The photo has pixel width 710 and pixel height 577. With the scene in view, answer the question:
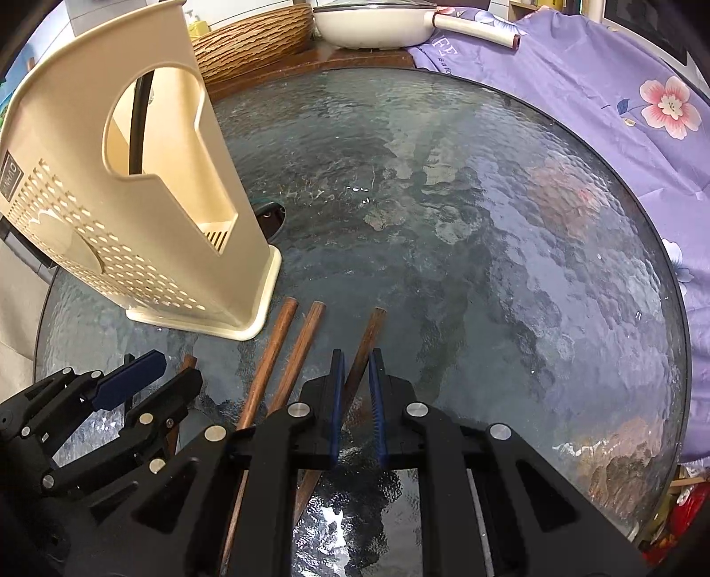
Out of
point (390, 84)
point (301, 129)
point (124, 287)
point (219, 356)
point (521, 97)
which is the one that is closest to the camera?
point (124, 287)

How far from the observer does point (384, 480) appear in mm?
104

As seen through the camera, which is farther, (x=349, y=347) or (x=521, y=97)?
(x=521, y=97)

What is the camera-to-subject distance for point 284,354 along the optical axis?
0.139 m

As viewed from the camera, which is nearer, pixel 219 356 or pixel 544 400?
pixel 544 400

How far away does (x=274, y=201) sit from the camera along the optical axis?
20.0cm

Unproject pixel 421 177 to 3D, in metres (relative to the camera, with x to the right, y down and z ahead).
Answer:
(0.052, -0.085, 0.196)

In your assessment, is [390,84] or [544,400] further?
[390,84]

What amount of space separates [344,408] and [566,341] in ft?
0.432

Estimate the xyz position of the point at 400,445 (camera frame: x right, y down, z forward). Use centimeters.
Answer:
(1.3, 4.4, 6.6)

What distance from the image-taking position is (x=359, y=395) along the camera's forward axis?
4.93 inches

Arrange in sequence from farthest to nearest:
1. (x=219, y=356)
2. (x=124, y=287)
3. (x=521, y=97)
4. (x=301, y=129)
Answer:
(x=521, y=97) > (x=301, y=129) > (x=219, y=356) > (x=124, y=287)

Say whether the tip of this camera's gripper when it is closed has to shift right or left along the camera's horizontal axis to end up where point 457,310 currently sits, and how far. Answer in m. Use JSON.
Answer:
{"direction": "right", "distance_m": 0.055}

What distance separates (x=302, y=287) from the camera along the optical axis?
0.159 meters

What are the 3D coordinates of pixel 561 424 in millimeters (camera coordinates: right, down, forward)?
(111, 74, 101)

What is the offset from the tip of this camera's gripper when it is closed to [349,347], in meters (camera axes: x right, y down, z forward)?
(-0.004, -0.005, 0.008)

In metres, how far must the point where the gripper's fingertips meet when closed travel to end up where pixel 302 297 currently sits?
0.051

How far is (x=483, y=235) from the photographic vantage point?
0.164m

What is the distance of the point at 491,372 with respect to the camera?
12.2 centimetres

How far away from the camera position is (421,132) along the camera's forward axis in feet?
0.762

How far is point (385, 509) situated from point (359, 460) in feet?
0.097

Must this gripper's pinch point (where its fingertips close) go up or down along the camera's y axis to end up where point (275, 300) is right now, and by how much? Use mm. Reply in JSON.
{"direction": "up", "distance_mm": 28}

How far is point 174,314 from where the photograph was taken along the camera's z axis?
0.138m

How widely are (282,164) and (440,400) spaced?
22.6 centimetres

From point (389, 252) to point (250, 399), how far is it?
116 millimetres

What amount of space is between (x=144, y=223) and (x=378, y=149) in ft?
0.677

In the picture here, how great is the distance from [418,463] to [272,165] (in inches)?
9.77
